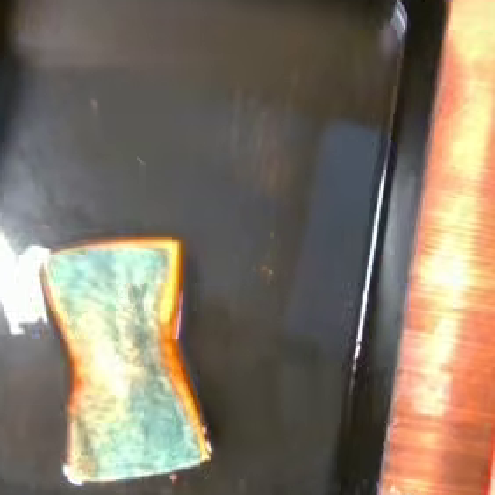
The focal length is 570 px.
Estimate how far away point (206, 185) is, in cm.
25.5
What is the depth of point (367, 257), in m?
0.256
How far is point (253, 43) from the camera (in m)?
0.261
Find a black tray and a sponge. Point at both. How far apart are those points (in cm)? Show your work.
Black tray: pixel (192, 116), depth ≈ 25.7 cm
Sponge: pixel (127, 360), depth ≈ 24.4 cm
Offset across the image ≈ 11.2 cm
Depth offset = 25.7 − 24.4 = 1.3 cm
Total distance = √(offset across the image² + depth offset²) = √(11.2² + 1.3²) = 11.3 cm
